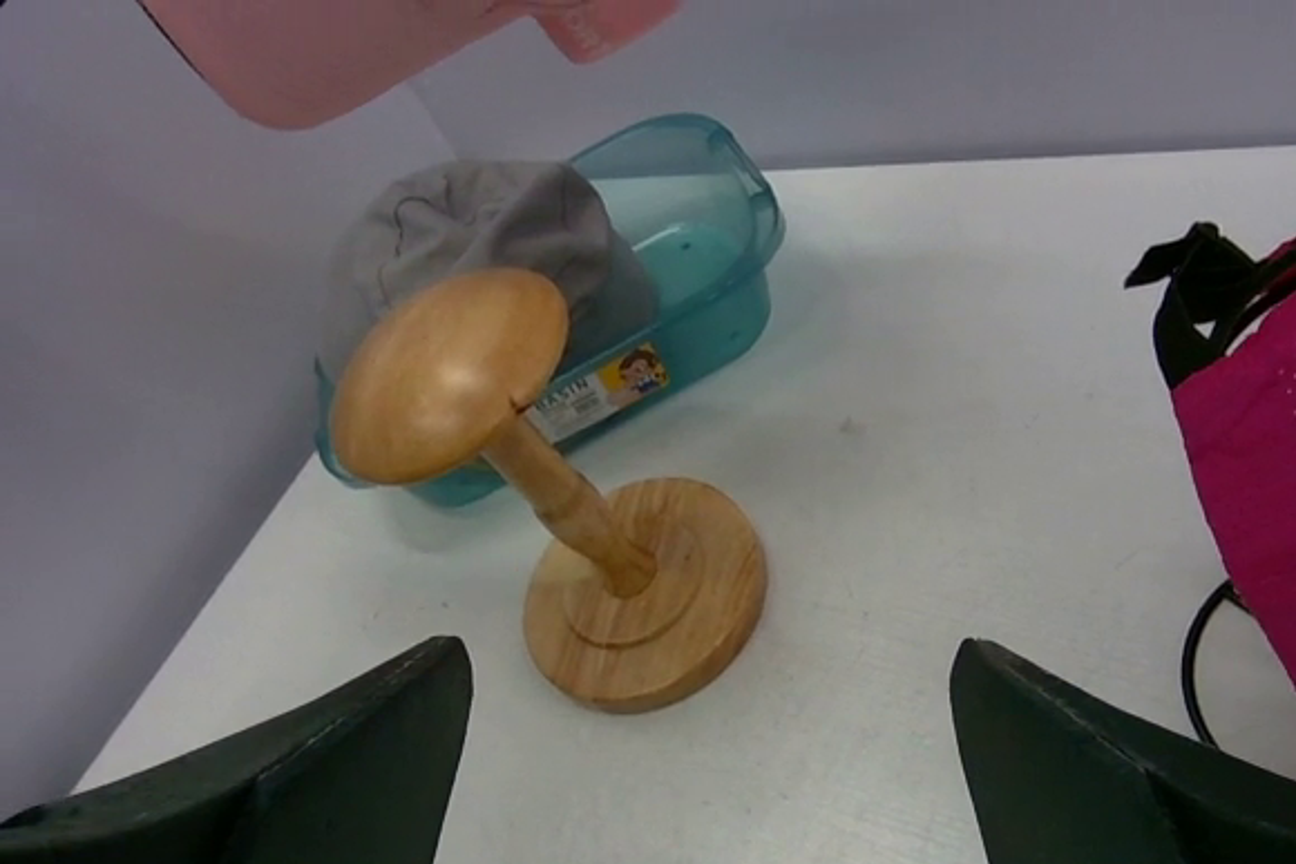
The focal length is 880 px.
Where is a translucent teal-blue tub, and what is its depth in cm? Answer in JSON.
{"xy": [682, 190], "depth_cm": 71.3}
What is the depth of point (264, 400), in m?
0.777
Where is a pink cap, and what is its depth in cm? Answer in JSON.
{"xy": [291, 65], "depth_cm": 33.5}
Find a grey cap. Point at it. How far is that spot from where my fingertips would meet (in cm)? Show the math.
Where the fingertips would meet: pixel (693, 643), depth ≈ 14.9 cm
Grey cap: pixel (454, 217), depth ≈ 55.7 cm
Forward = object depth − fingertip depth = 55.7 − 14.9 = 40.8 cm
Right of the fingertips ≈ -16.0 cm
Down from the fingertips ≈ -21.9 cm
Total distance = √(forward² + right² + down²) = √(40.8² + (-16.0)² + (-21.9)²) = 49.0 cm
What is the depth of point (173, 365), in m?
0.707
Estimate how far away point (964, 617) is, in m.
0.461
